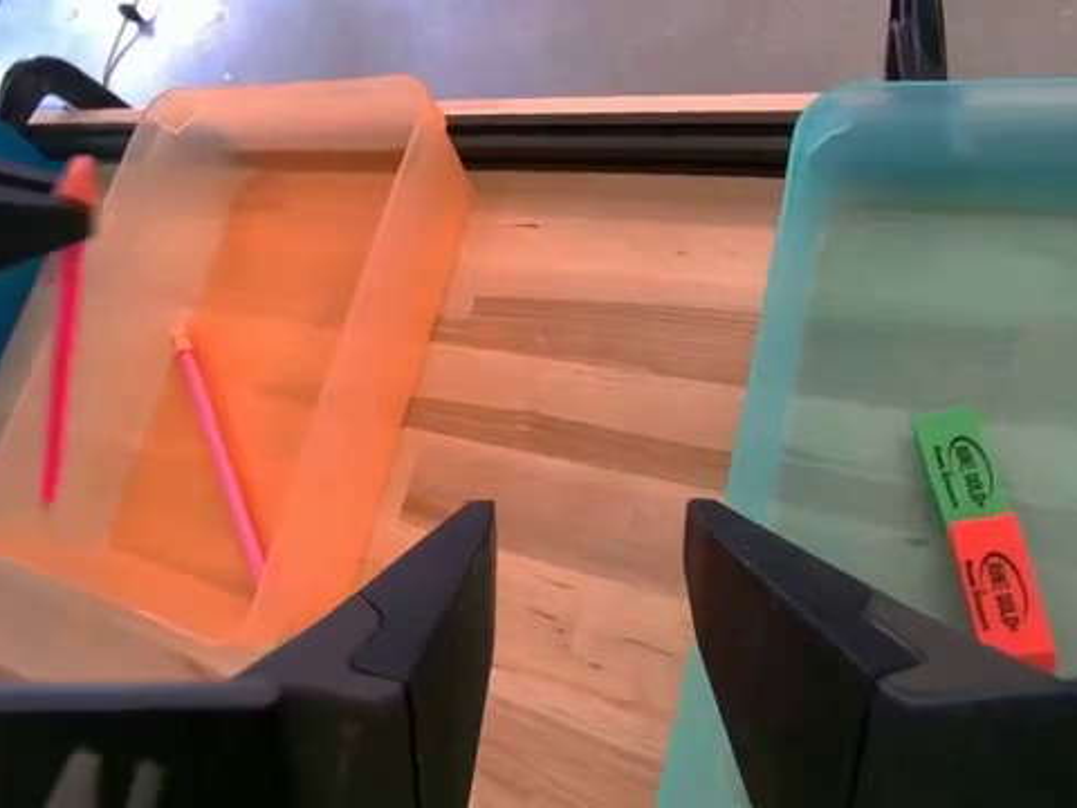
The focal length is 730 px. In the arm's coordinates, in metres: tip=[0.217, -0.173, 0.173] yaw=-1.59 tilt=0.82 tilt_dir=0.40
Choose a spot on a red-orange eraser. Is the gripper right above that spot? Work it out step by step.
Red-orange eraser: pixel (1004, 589)
Going straight down, the gripper lands at: (760, 621)
Error right in the image: about 0.079 m
Error up in the image: about 0.008 m
Image right, in the arm's axes = (cos(yaw), sin(yaw)) = (cos(-1.59), sin(-1.59)) = (-0.019, -1.000)
Image up, in the arm's axes = (-sin(yaw), cos(yaw)) = (1.000, -0.019)
Move = error right * image right + error up * image up = 0.079 * (-0.019, -1.000) + 0.008 * (1.000, -0.019) = (0.006, -0.079) m
Goal = tip + move = (0.217, -0.173) + (0.006, -0.079) = (0.223, -0.252) m
Distance to move = sqrt(0.006^2 + (-0.079)^2) = 0.079 m
Lined up (within 0.02 m)? 0.079 >= 0.02, so no
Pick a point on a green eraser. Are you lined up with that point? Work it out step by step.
Green eraser: pixel (956, 467)
Going straight down, the gripper lands at: (760, 621)
Error right in the image: about 0.072 m
Error up in the image: about 0.048 m
Image right, in the arm's axes = (cos(yaw), sin(yaw)) = (cos(-1.59), sin(-1.59)) = (-0.019, -1.000)
Image up, in the arm's axes = (-sin(yaw), cos(yaw)) = (1.000, -0.019)
Move = error right * image right + error up * image up = 0.072 * (-0.019, -1.000) + 0.048 * (1.000, -0.019) = (0.047, -0.073) m
Goal = tip + move = (0.217, -0.173) + (0.047, -0.073) = (0.264, -0.246) m
Distance to move = sqrt(0.047^2 + (-0.073)^2) = 0.087 m
Lined up (within 0.02 m)? 0.087 >= 0.02, so no
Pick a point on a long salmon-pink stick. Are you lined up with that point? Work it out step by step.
Long salmon-pink stick: pixel (63, 355)
Going straight down, the gripper lands at: (760, 621)
Error right in the image: about -0.294 m
Error up in the image: about 0.123 m
Image right, in the arm's axes = (cos(yaw), sin(yaw)) = (cos(-1.59), sin(-1.59)) = (-0.019, -1.000)
Image up, in the arm's axes = (-sin(yaw), cos(yaw)) = (1.000, -0.019)
Move = error right * image right + error up * image up = -0.294 * (-0.019, -1.000) + 0.123 * (1.000, -0.019) = (0.129, 0.292) m
Goal = tip + move = (0.217, -0.173) + (0.129, 0.292) = (0.346, 0.119) m
Distance to move = sqrt(0.129^2 + 0.292^2) = 0.319 m
Lined up (within 0.02 m)? 0.319 >= 0.02, so no
